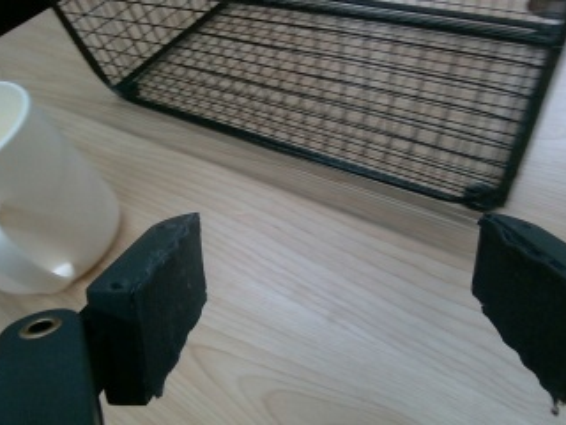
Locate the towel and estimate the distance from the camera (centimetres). Not in this picture
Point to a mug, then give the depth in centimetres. <13, 186>, 18 cm
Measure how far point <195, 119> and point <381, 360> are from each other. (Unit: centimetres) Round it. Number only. 22
